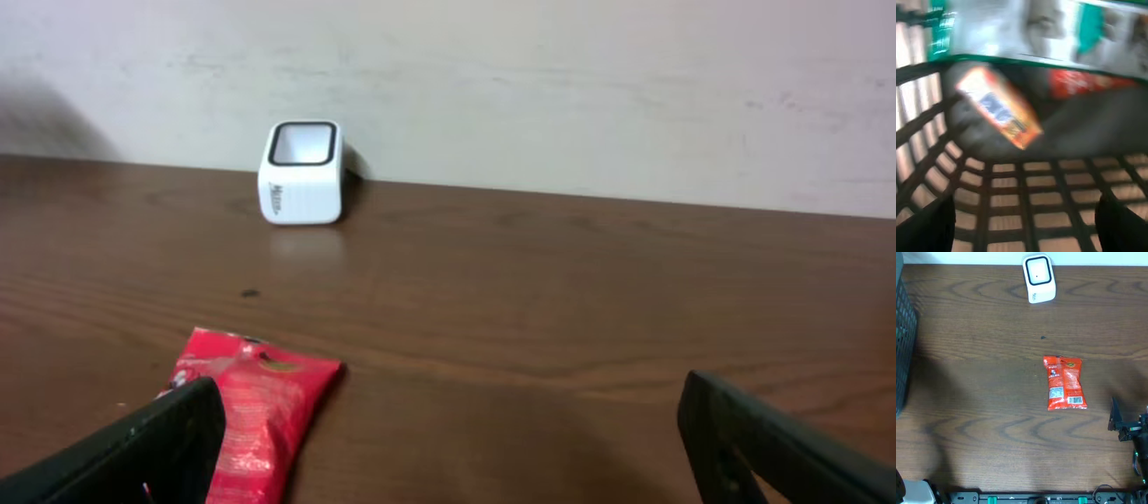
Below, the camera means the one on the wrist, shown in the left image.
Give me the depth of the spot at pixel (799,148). Depth: 53.7 centimeters.
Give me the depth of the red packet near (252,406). Depth: 25.3 centimeters.
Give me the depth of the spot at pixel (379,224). Depth: 51.1 centimeters.
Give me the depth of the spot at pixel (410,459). Depth: 26.4 centimeters.
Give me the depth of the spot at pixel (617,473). Depth: 25.8 centimeters.
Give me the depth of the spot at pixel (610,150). Depth: 56.3 centimeters.
